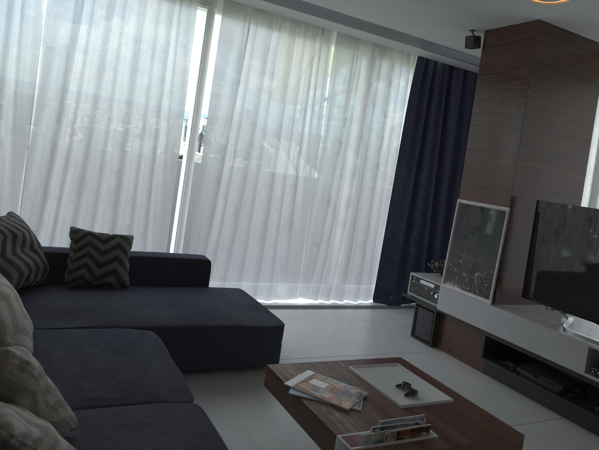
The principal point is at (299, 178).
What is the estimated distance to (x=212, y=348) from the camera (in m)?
3.00

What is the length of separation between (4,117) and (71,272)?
133cm

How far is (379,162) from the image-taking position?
5127 millimetres

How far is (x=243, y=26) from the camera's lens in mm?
4383

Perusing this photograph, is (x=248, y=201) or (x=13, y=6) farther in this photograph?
(x=248, y=201)

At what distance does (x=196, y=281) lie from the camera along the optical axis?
3796 millimetres

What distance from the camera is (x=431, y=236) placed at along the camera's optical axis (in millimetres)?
5592

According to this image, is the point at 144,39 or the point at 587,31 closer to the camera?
the point at 587,31

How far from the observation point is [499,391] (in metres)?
3.43

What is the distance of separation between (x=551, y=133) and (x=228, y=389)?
287cm

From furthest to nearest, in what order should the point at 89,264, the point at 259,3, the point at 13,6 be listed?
1. the point at 259,3
2. the point at 13,6
3. the point at 89,264

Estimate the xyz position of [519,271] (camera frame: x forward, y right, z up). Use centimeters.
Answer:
(379, 162, -68)

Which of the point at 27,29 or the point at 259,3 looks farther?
the point at 259,3

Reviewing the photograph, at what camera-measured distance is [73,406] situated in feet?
6.19

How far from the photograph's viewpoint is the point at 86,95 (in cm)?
398

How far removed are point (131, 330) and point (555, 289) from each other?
2.70 meters

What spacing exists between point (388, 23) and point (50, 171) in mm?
2899

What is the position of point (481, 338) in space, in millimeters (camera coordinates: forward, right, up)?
(3768, 1325, -1162)

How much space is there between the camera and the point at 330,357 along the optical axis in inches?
142

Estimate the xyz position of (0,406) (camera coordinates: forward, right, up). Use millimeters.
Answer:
(1266, -732, -557)

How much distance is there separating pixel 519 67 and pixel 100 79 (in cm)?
311

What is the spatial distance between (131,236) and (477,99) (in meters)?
2.80

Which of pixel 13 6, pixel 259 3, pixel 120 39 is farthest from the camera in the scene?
pixel 259 3
